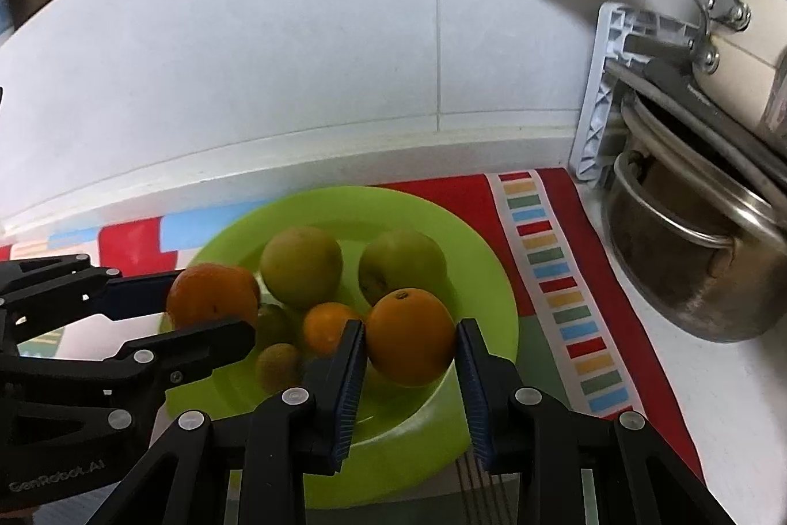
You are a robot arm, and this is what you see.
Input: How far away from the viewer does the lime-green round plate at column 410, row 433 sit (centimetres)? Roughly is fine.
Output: ~15 cm
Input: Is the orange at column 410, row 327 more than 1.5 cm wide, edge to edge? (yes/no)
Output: yes
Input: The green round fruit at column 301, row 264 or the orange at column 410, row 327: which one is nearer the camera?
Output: the orange
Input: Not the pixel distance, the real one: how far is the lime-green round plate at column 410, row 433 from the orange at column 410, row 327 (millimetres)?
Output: ~77 mm
